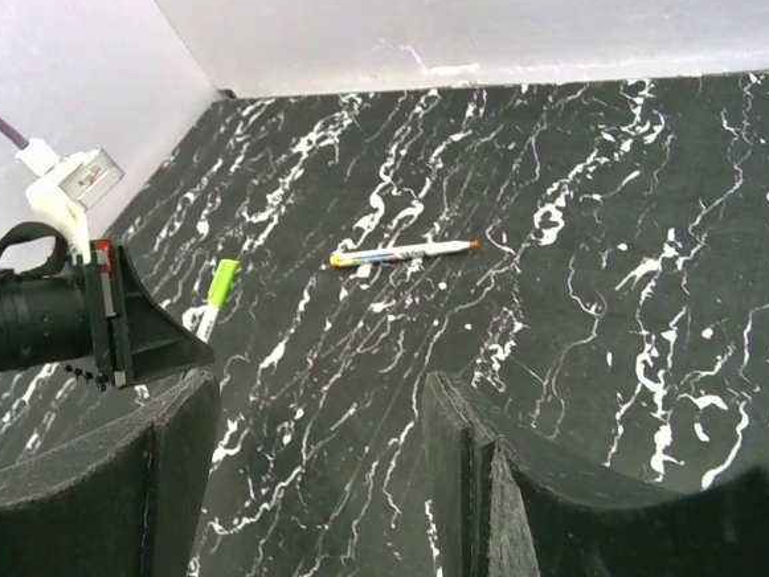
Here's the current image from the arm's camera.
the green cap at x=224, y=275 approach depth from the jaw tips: 32 centimeters
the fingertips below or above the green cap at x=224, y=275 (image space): below
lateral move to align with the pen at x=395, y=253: right 5 centimeters
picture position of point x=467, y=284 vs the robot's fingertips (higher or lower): higher
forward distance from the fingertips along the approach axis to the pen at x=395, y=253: 28 centimeters
